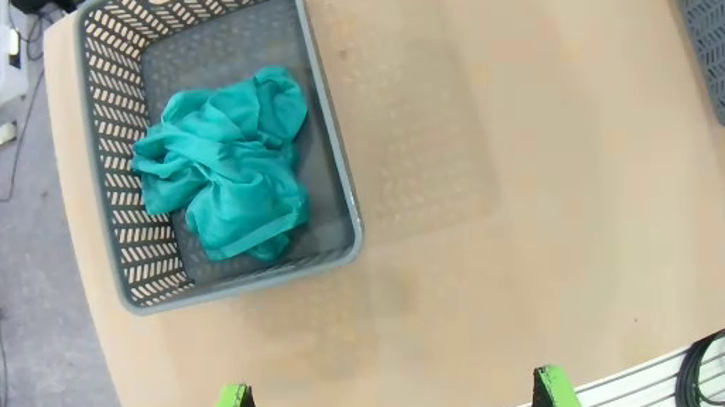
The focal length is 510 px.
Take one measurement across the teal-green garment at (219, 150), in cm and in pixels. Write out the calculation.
True size ~ 16.4 cm
Endpoints: (219, 88), (219, 260)
Size in the image = 260 - 88 = 172 px
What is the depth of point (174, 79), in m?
0.53
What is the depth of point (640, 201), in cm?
49.7
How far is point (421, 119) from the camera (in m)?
0.51
